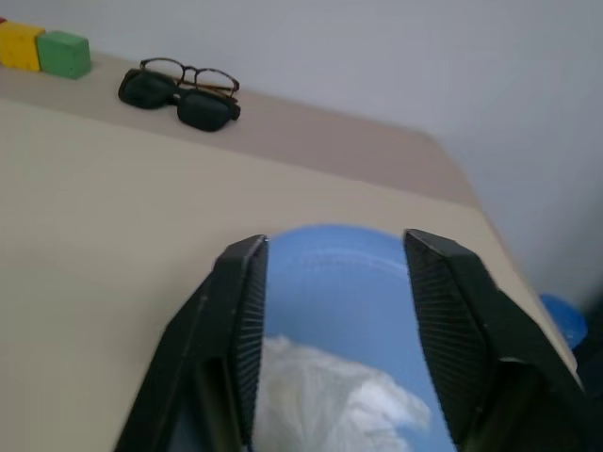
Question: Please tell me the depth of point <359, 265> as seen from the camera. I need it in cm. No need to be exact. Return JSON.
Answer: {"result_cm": 27}

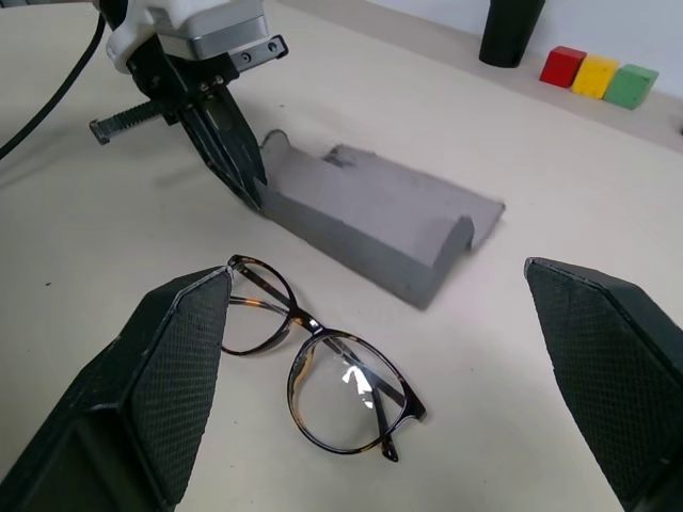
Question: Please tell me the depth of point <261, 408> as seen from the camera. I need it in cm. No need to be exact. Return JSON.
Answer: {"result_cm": 19}

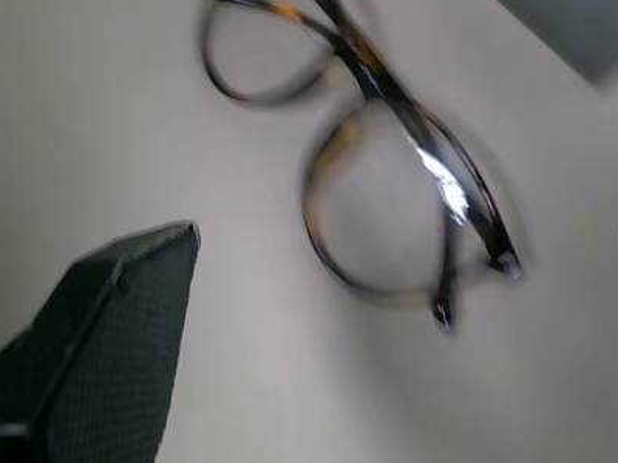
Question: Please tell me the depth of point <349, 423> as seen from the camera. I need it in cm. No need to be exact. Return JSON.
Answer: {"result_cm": 15}

